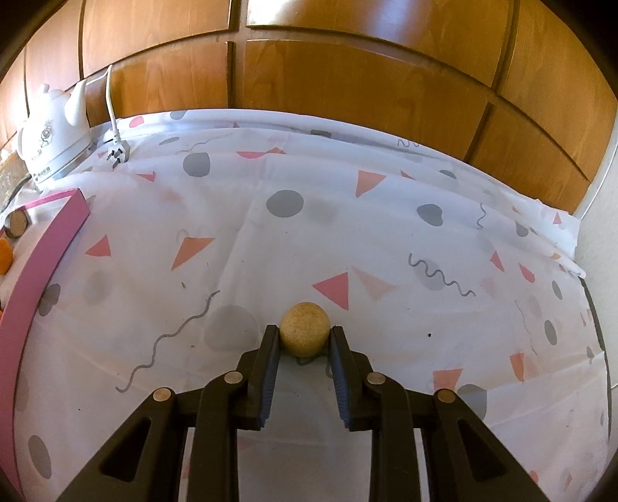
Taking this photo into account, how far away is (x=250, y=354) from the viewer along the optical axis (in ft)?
0.31

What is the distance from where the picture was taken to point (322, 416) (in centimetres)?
9.9

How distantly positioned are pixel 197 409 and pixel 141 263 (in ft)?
0.38

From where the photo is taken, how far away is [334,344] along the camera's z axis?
0.336 ft

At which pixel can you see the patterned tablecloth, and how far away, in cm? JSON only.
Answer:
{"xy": [386, 239], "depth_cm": 18.0}

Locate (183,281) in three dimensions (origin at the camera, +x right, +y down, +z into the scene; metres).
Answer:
(-0.075, 0.008, 0.135)

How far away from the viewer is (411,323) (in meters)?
0.14

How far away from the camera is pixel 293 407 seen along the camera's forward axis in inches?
3.96

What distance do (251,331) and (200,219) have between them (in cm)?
10.1

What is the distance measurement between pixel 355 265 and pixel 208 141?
0.24 metres

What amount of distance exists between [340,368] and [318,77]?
34.1 centimetres

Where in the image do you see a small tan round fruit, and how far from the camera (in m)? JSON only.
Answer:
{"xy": [304, 328], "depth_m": 0.110}

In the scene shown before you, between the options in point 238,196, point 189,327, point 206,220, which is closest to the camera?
point 189,327

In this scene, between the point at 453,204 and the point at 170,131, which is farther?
the point at 170,131

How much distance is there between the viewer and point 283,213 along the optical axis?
0.18 m

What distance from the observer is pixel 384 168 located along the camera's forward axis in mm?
253

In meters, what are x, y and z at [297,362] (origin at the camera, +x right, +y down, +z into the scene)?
(-0.003, 0.048, 0.116)

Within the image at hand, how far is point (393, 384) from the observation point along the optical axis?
71mm

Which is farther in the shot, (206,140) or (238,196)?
(206,140)
